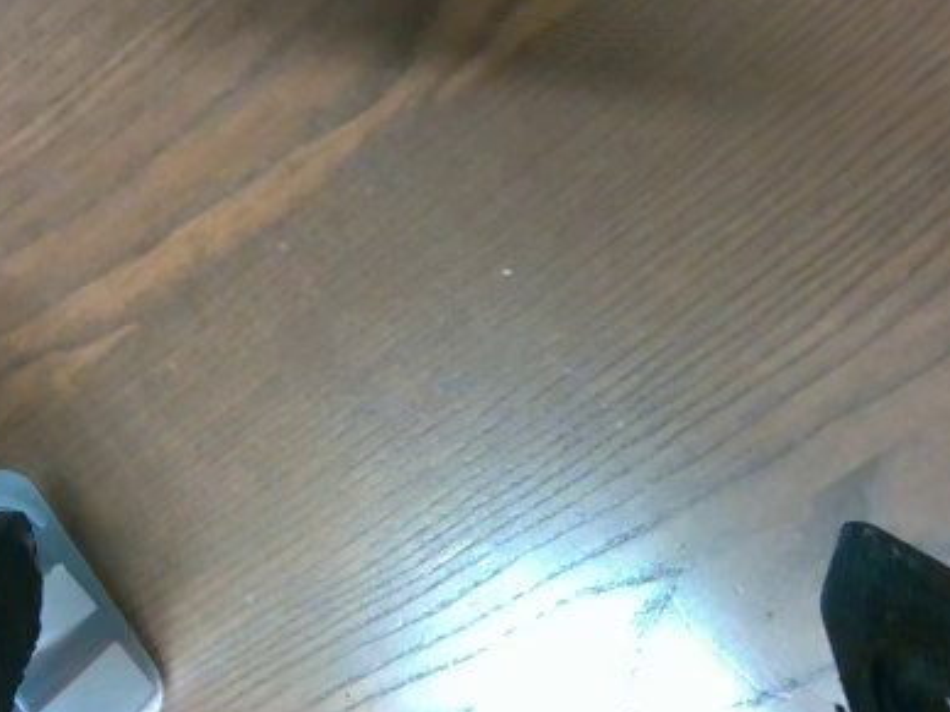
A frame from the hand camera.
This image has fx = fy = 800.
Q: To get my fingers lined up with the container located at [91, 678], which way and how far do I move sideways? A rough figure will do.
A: Left: 12 centimeters
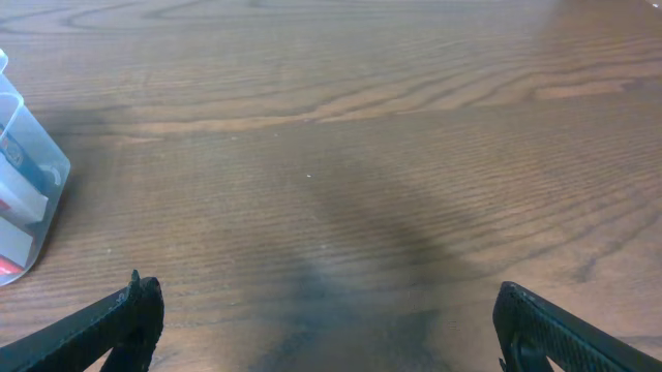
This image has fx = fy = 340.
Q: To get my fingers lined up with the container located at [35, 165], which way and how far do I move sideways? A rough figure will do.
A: Left: 21 centimeters
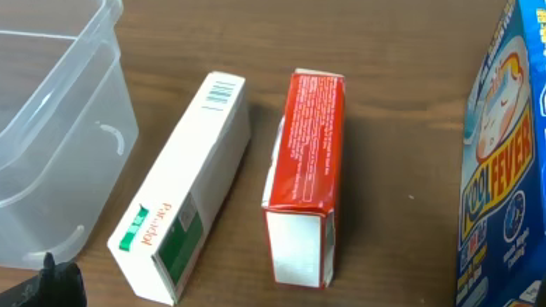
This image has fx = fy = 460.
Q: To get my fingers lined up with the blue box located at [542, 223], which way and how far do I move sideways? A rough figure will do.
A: Right: 7 centimeters
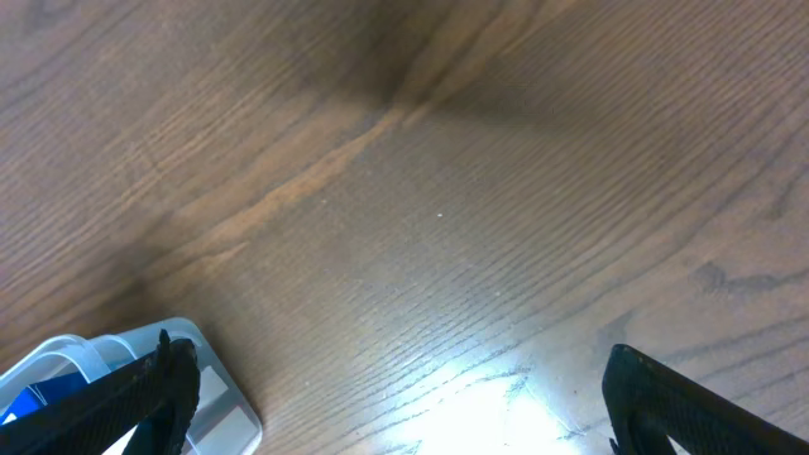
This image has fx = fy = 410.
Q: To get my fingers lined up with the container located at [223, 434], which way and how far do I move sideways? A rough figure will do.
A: Left: 12 centimeters
